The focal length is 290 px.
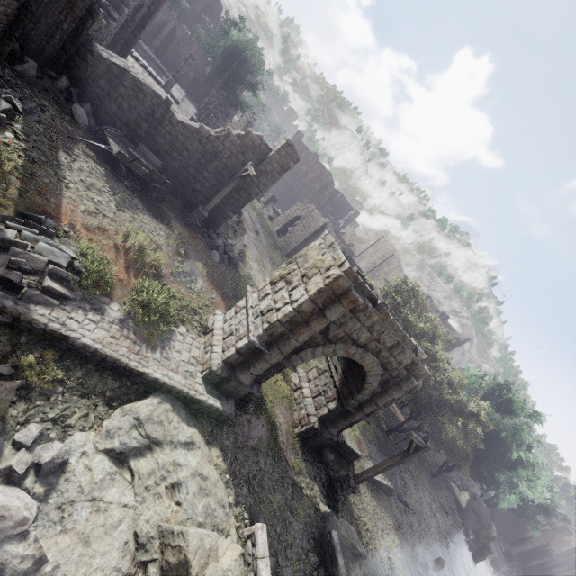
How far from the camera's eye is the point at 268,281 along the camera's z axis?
35.9 ft

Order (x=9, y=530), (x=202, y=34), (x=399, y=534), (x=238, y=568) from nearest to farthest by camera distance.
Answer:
(x=9, y=530), (x=238, y=568), (x=399, y=534), (x=202, y=34)

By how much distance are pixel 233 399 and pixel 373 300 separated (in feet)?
19.4

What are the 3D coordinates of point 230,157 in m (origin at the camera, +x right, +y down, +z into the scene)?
(-3.16, -7.23, 15.91)

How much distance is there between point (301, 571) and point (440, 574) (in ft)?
66.5

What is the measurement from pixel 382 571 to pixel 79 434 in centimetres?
1670

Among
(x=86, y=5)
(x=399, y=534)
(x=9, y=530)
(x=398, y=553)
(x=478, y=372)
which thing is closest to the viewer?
(x=9, y=530)

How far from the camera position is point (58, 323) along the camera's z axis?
6766mm

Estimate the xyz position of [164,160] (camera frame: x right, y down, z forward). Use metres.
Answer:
(-6.59, -6.78, 15.33)

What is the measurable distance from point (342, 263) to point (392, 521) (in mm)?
18390

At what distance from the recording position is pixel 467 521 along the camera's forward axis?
34875mm

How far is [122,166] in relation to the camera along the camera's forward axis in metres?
12.1

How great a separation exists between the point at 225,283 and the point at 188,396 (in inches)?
288

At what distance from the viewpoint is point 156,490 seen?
6.95m

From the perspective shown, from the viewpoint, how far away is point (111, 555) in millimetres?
5715

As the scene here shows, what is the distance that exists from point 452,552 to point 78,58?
140 feet

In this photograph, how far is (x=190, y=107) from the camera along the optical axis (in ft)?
104

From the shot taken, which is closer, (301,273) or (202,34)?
(301,273)

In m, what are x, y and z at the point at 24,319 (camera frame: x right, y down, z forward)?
(-5.80, 0.68, 6.34)

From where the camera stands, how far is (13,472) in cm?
526

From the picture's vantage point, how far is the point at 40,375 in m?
6.23

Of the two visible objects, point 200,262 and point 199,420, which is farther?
point 200,262

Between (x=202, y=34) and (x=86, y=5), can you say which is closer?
(x=86, y=5)
